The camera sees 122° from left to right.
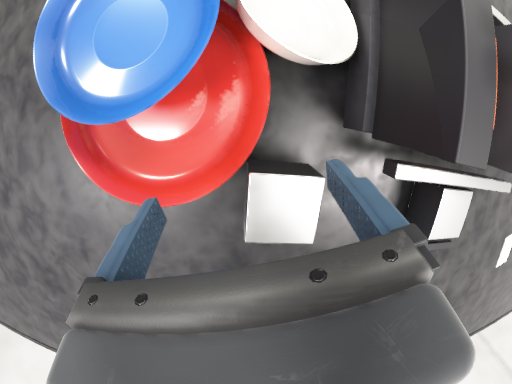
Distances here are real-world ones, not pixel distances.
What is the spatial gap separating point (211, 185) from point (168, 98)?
0.104 metres

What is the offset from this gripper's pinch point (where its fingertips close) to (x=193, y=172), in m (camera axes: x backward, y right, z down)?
(-0.092, -0.056, -0.020)

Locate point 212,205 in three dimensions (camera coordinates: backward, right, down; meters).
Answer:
(-0.277, -0.051, 0.016)

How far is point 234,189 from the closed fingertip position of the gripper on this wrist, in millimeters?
121

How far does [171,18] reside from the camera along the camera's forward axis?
16.1cm

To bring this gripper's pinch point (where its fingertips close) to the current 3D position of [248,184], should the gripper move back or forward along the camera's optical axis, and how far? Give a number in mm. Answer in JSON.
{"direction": "forward", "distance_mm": 57}

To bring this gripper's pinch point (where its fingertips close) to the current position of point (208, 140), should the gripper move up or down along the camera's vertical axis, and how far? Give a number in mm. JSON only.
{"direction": "up", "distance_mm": 53}

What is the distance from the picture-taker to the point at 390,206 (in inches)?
3.63

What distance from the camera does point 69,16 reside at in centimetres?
13.7

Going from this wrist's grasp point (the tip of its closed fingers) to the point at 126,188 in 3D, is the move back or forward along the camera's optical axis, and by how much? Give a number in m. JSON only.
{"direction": "forward", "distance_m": 0.077}

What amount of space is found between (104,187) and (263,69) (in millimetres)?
195

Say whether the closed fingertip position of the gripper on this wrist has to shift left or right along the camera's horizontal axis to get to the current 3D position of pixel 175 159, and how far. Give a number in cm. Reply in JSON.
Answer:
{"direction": "left", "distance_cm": 7.6}

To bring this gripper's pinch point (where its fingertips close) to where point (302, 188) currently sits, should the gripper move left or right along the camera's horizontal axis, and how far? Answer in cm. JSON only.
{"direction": "right", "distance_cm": 5.1}

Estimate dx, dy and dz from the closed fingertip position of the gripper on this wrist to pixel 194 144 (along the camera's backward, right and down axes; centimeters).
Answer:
(-9.0, -5.5, -5.0)

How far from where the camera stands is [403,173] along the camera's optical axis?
0.649 feet

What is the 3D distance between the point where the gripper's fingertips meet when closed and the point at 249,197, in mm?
60

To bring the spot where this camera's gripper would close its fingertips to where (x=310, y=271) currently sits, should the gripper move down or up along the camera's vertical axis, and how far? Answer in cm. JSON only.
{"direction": "down", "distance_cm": 2.1}

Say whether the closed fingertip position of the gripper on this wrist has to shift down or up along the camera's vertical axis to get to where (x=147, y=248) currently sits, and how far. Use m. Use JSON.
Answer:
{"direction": "down", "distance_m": 0.031}

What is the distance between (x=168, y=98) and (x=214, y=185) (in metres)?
0.106

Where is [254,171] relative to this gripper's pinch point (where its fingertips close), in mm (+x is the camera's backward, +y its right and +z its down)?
(-57, 8, -18)
